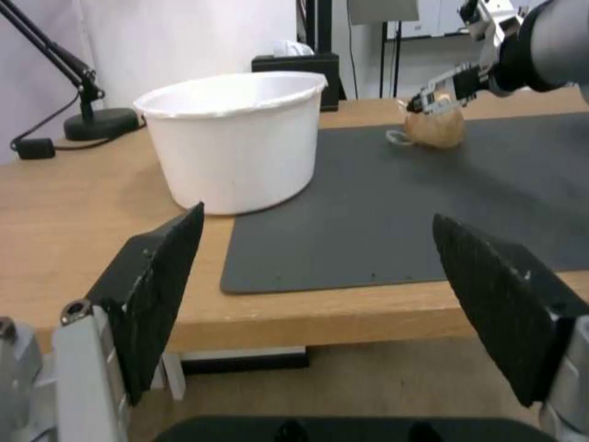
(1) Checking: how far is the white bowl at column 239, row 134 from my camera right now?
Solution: Approximately 28.1 centimeters.
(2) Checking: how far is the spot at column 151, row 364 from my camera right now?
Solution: Approximately 8.5 centimeters.
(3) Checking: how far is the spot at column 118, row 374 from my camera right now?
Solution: Approximately 7.2 centimeters.
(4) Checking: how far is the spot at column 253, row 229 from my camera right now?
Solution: Approximately 30.1 centimeters.
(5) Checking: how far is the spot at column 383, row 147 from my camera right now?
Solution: Approximately 48.1 centimeters.
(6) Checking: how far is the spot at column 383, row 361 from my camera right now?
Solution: Approximately 119.4 centimeters.
